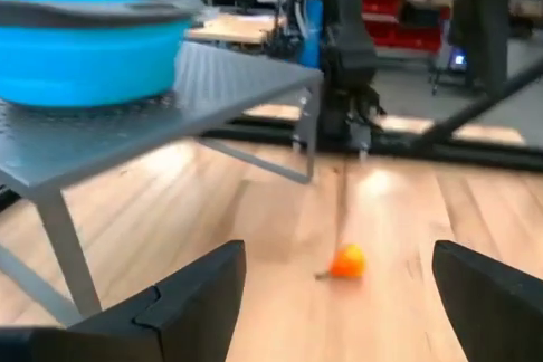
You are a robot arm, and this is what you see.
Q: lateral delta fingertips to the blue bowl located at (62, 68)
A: 17.5 cm left
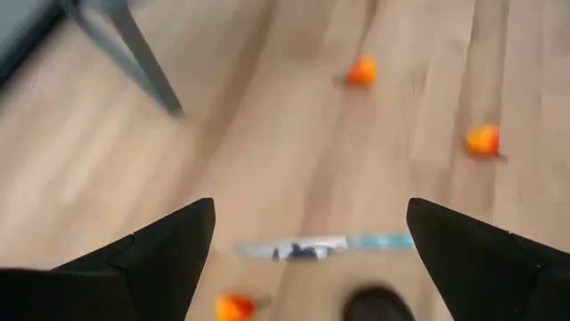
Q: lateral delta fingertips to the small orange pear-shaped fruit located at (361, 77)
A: 7.6 cm right
